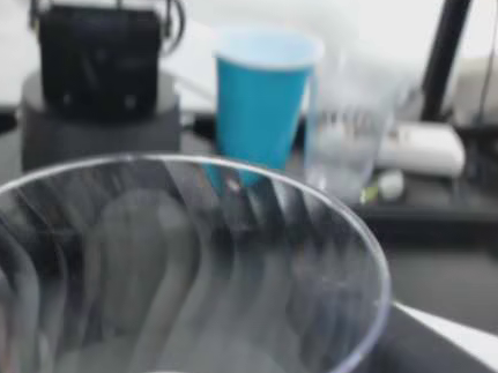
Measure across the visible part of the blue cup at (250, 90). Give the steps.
True size ≈ 7.0 cm
Edge pixels: (218, 82), (300, 103)
Size in pixels = sqrt((300 - 218)^2 + (103 - 82)^2) = 85 px
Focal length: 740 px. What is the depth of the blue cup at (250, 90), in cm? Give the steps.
Depth = focal length * true size / size in pixels = 740 * 7.0 / 85 = 60.9 cm
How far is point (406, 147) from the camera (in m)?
0.671
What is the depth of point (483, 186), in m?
0.665
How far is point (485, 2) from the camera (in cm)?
99.1
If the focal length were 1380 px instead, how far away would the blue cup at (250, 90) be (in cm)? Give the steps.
Depth = focal length * true size / size in pixels = 1380 * 7.0 / 85 = 113.6 cm
